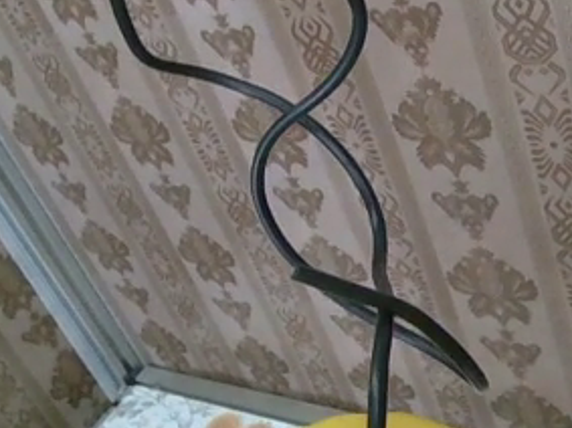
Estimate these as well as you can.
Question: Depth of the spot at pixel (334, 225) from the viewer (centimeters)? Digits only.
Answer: 60.6

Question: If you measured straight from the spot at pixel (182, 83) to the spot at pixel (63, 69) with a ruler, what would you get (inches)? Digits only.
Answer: 5.2

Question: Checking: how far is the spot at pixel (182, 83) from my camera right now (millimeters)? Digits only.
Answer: 598

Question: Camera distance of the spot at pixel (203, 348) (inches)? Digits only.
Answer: 33.6

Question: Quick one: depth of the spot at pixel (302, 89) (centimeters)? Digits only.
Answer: 53.5

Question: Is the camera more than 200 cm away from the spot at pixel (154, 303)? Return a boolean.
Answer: false

